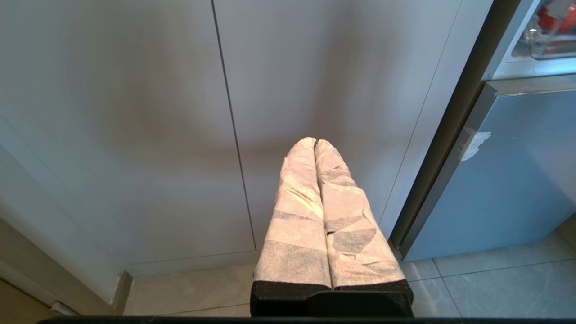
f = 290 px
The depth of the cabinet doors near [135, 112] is 62.6cm.
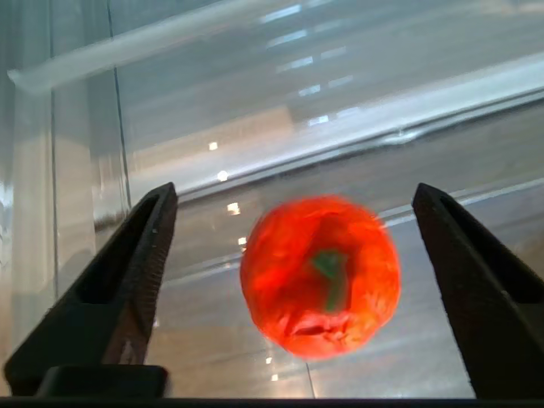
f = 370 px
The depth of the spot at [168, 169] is 27.0cm.
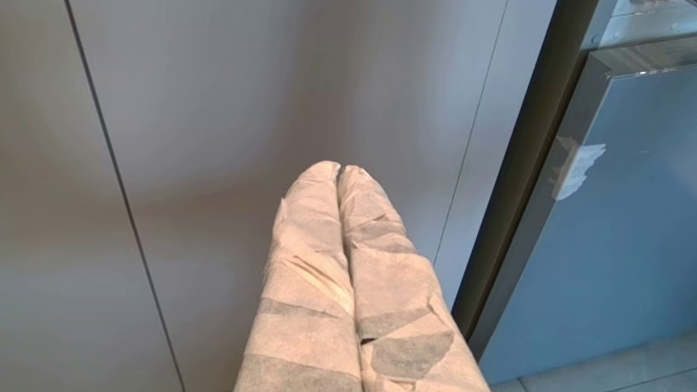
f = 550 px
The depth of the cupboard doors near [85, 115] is 55.7cm.
